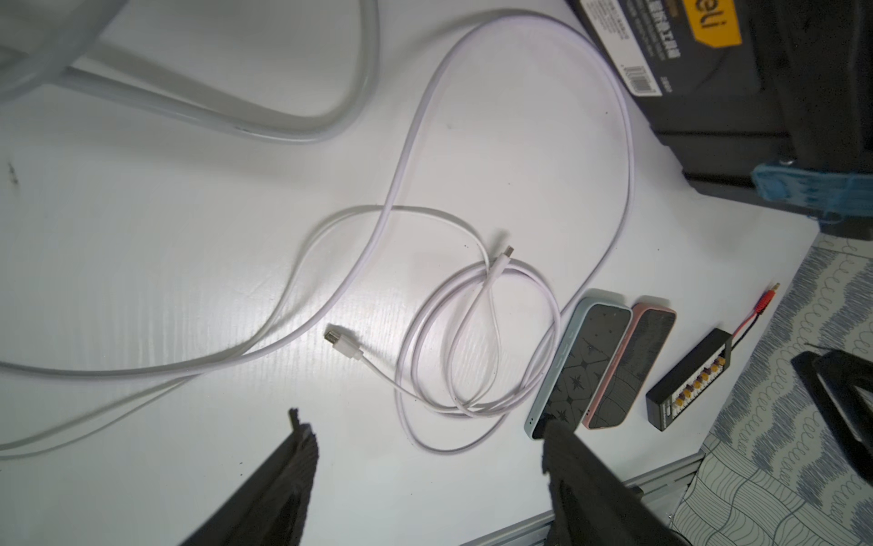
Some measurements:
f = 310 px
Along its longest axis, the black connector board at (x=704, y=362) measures 145 millimeters.
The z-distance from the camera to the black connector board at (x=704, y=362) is 391 millimeters.
